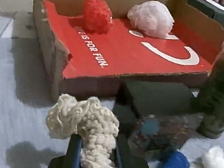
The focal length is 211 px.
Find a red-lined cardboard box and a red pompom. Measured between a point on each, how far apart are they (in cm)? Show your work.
Red-lined cardboard box: at (131, 55), depth ≈ 32.9 cm
Red pompom: at (97, 14), depth ≈ 34.8 cm
Gap across the image ≈ 9.3 cm
Depth gap = 34.8 - 32.9 = 1.9 cm
Distance = √(gap across the image² + depth gap²) = √(9.3² + 1.9²) = 9.5 cm
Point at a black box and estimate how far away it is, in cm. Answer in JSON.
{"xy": [152, 96], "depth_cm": 15.8}
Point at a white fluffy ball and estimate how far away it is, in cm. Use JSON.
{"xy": [152, 19], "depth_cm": 39.3}
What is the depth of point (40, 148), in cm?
17.2
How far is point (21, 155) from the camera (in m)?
0.162
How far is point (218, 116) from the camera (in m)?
0.206
